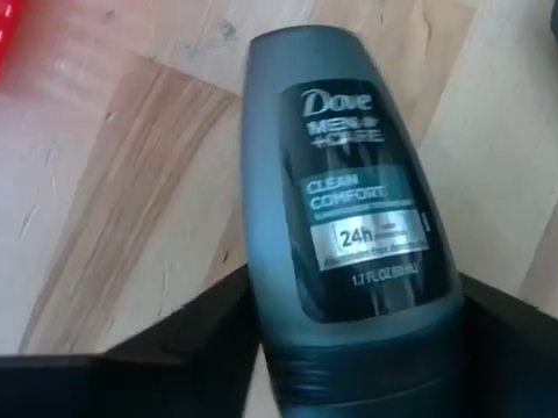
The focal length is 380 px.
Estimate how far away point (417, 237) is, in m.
0.077
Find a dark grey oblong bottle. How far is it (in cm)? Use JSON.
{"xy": [355, 283], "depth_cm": 7.3}
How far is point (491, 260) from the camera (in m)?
0.113
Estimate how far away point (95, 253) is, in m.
0.109
